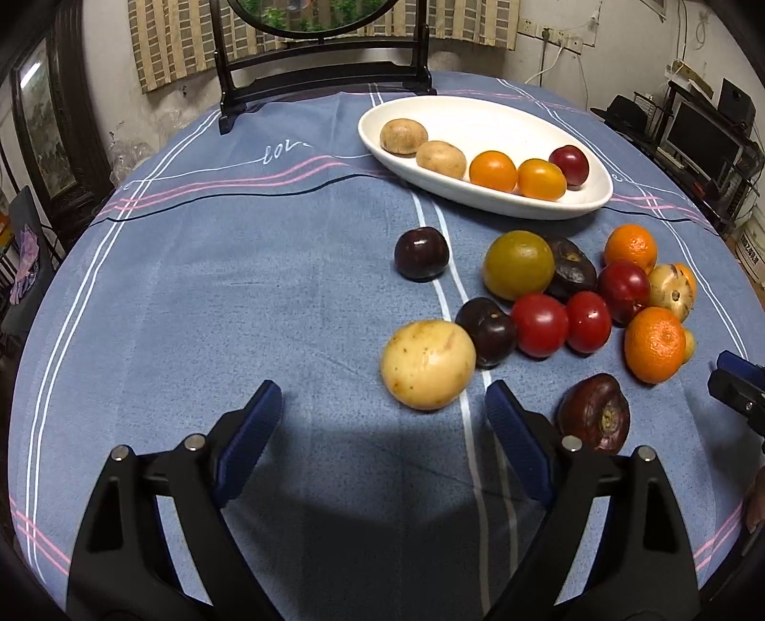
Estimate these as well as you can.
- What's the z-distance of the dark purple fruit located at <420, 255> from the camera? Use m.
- ~0.156 metres.
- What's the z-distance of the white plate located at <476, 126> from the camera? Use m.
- ~0.299 metres.
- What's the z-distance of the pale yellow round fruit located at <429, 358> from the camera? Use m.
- ~0.104 metres.
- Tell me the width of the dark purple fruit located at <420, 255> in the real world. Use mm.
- ~31 millimetres.
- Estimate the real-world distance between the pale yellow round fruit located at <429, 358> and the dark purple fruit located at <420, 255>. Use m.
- ~0.069 metres.
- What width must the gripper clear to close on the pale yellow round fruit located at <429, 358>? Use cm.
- ~3.5 centimetres.
